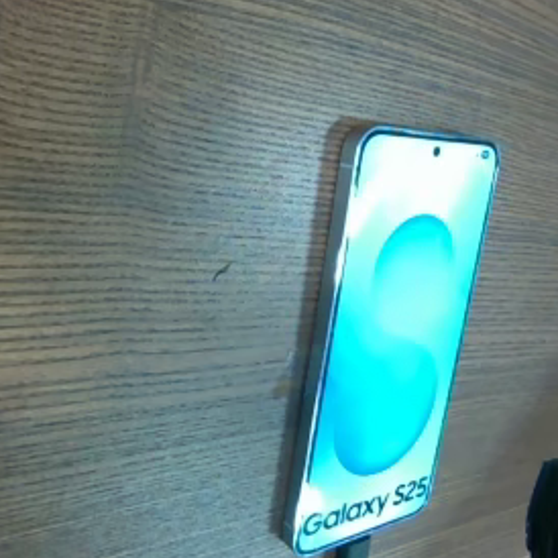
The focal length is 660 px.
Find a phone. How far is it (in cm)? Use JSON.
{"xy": [416, 176], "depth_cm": 20.7}
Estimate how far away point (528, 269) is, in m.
0.28
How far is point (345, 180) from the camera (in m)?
0.20
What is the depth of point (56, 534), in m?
0.17
